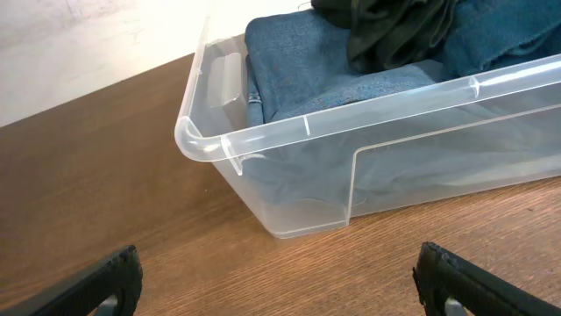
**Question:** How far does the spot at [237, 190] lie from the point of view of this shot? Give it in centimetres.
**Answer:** 19.0

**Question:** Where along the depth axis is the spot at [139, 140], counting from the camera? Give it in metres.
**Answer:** 0.404

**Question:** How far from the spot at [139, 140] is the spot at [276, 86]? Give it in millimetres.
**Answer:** 255

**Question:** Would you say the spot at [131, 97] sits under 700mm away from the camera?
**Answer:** Yes.

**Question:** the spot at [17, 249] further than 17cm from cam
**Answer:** Yes.

